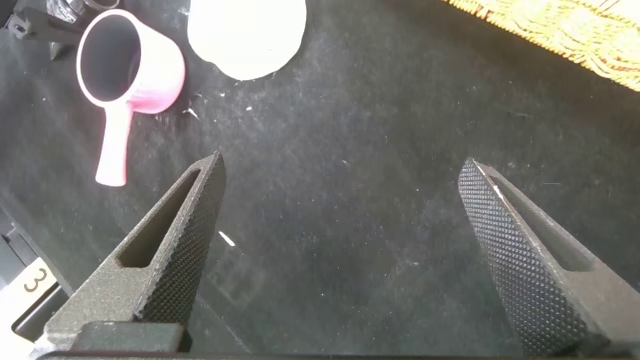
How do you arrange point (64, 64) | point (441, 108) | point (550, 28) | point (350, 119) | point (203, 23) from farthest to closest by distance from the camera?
1. point (64, 64)
2. point (203, 23)
3. point (350, 119)
4. point (441, 108)
5. point (550, 28)

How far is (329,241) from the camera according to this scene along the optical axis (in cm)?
27.1

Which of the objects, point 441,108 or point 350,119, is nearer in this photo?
point 441,108

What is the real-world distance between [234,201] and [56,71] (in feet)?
1.009

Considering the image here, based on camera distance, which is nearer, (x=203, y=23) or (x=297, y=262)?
(x=297, y=262)

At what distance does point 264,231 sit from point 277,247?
0.062 ft

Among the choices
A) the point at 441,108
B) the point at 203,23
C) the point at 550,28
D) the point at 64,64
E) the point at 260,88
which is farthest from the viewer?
the point at 64,64

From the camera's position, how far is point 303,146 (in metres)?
0.281

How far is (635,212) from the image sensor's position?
198 millimetres

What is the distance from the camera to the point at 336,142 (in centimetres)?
27.0

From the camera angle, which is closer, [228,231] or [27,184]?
[228,231]

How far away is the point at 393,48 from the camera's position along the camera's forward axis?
25.5 cm

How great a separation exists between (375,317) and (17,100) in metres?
0.520

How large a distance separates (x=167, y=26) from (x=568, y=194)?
1.275 ft

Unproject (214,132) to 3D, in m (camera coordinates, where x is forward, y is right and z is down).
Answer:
(0.315, -0.100, -0.049)

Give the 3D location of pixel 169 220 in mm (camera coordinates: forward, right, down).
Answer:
(96, -44, 11)

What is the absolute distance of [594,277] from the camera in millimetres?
73

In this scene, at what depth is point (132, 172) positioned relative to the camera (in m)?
0.353

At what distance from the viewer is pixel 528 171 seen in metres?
0.219

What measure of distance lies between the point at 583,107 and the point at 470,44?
0.084 meters

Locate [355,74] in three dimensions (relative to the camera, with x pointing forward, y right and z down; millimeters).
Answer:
(266, 31, -89)

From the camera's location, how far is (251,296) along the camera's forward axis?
29.7cm
